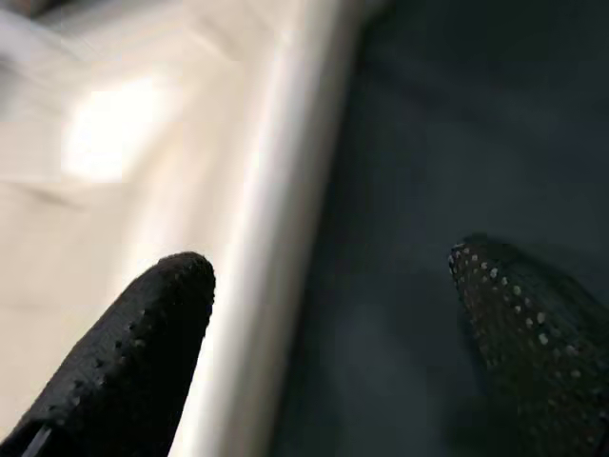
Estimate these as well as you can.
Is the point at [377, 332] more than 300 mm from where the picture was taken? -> no
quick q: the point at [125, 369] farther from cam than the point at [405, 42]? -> no
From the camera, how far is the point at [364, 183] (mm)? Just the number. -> 177
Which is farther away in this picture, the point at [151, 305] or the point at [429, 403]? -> point at [429, 403]
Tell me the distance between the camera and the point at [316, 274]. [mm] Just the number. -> 170
